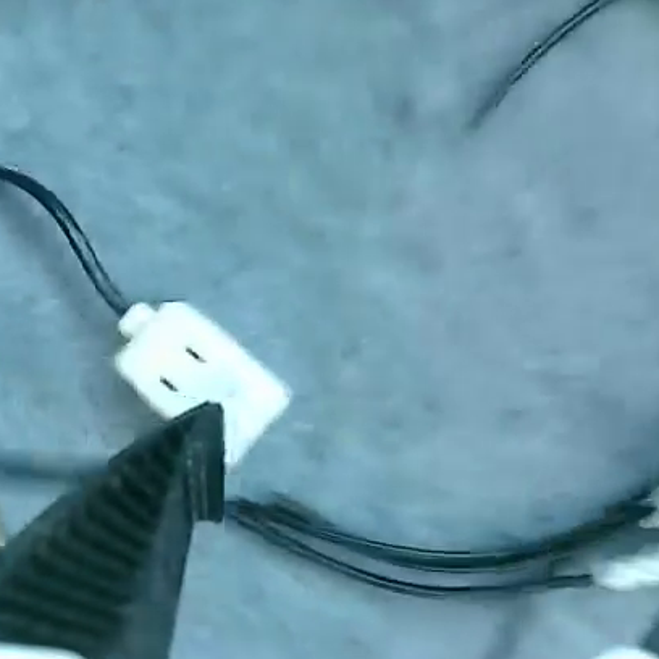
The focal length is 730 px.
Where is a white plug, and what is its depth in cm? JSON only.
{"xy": [178, 359], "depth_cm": 22.1}
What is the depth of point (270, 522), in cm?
23.6
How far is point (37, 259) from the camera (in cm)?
24.1
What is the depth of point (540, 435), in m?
0.231
